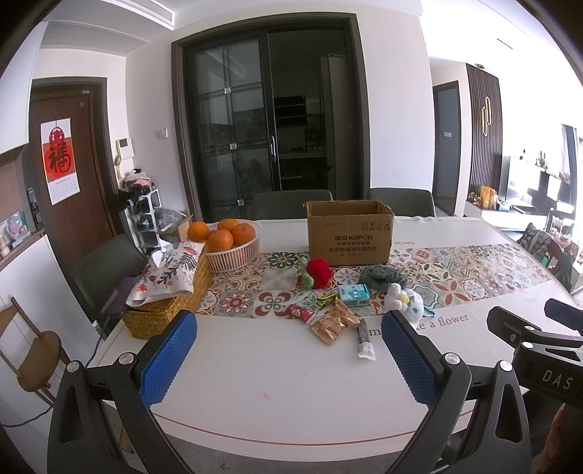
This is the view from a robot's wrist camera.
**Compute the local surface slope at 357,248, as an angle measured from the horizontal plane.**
90 degrees

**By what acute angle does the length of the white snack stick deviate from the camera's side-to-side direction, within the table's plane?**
90 degrees

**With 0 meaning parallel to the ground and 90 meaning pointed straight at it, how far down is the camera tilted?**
26 degrees

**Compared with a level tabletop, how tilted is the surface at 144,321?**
87 degrees

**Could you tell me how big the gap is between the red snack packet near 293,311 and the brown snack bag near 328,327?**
2.3 cm

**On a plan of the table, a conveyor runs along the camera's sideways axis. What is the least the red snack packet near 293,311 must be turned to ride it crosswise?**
57 degrees

